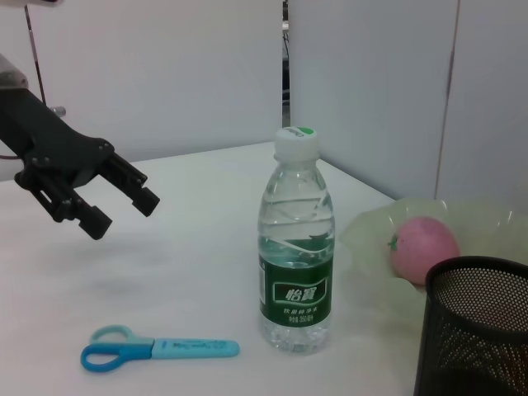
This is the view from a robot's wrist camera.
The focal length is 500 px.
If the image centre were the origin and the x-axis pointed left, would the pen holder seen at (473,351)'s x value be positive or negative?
negative
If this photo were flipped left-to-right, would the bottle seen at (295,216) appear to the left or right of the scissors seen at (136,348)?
left
